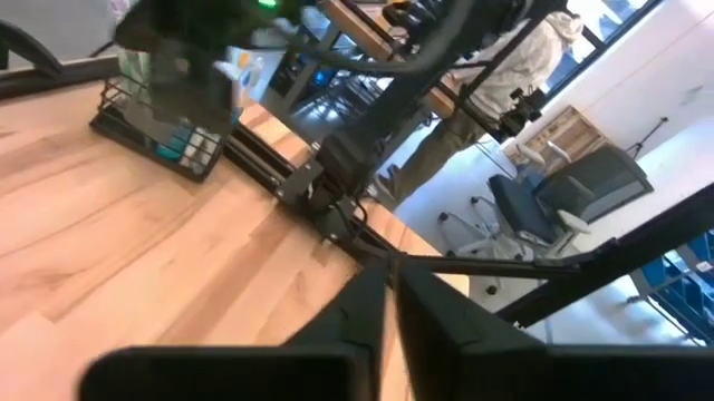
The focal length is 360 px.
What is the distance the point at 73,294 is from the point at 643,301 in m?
5.17

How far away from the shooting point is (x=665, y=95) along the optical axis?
3.59 meters

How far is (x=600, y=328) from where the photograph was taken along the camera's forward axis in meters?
3.13

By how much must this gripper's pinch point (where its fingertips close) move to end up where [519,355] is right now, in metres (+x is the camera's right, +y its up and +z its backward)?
(0.008, 0.002, 0.068)

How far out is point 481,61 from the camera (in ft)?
5.72

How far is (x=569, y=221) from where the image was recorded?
2.10 meters

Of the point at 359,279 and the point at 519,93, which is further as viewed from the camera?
the point at 519,93

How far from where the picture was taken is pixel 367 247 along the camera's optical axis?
1.976ft

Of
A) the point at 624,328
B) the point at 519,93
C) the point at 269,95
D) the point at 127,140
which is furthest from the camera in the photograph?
the point at 624,328

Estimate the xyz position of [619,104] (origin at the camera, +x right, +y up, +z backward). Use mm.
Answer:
(2764, 1061, -3791)

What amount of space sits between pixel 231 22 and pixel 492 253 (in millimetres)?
2628

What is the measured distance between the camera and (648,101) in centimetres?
367.1

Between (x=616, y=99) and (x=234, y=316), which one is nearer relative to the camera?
(x=234, y=316)

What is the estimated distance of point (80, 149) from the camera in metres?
0.44

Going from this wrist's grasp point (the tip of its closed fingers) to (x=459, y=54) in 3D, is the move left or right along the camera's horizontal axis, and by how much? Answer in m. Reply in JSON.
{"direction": "right", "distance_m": 0.110}

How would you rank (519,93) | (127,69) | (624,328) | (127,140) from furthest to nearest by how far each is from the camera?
(624,328), (519,93), (127,140), (127,69)

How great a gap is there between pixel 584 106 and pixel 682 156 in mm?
1021

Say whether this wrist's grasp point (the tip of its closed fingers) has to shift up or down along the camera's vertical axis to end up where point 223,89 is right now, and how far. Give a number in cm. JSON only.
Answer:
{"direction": "up", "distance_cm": 8.9}

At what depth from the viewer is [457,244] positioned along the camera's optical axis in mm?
2635

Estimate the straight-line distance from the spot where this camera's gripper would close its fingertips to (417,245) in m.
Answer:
0.65

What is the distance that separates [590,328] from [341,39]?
119.12 inches

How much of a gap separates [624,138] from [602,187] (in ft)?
6.39

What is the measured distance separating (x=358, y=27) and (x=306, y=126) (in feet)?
2.40

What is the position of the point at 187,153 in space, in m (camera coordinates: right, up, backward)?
(-0.230, 0.068, -0.484)

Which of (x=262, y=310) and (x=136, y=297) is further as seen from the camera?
(x=262, y=310)

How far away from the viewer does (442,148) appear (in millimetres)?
1990

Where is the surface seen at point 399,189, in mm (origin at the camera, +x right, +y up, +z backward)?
(262, 91, -2338)
